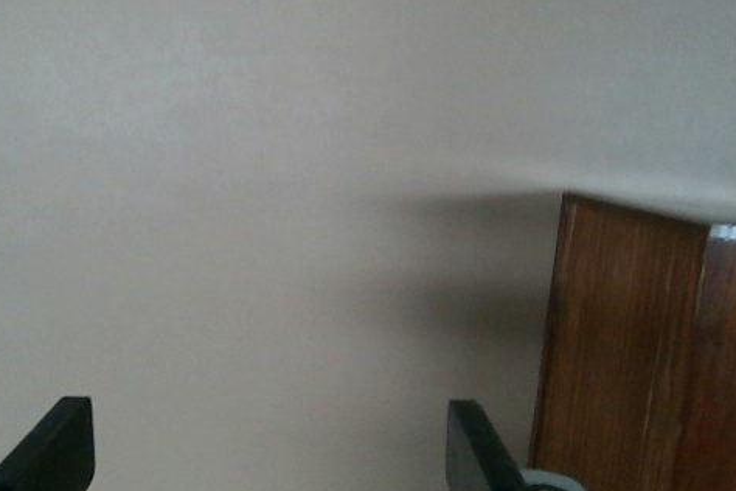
Aligning the TCP with the wooden box at pixel (652, 370) requires a shift to the right.
For the fingertips to be even with the wooden box at pixel (652, 370), the arm must advance 18.8 centimeters.
